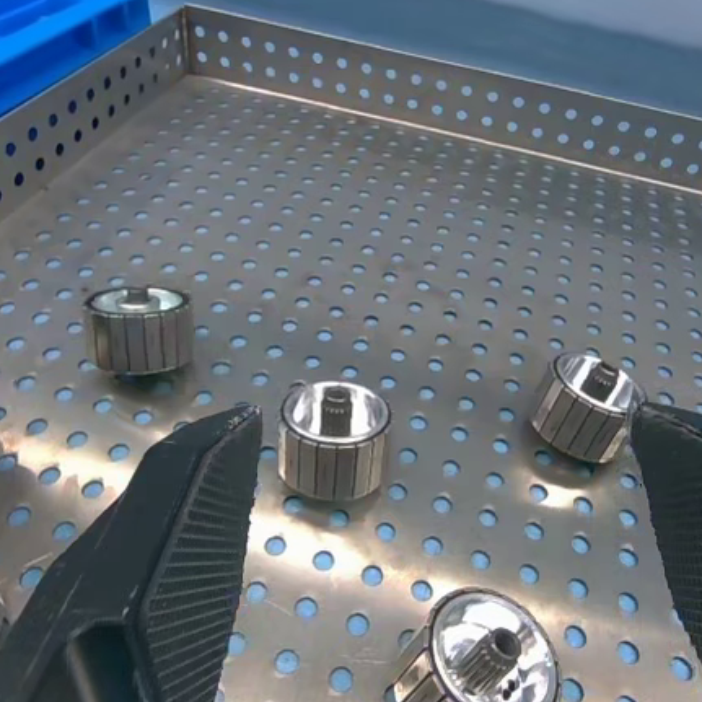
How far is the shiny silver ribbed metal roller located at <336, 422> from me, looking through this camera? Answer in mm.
~209 mm
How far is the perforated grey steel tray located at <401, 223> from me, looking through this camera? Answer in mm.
~350 mm
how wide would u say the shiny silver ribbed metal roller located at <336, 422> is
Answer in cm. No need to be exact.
~4 cm
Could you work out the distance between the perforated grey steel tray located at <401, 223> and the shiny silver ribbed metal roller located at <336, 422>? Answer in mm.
~171 mm
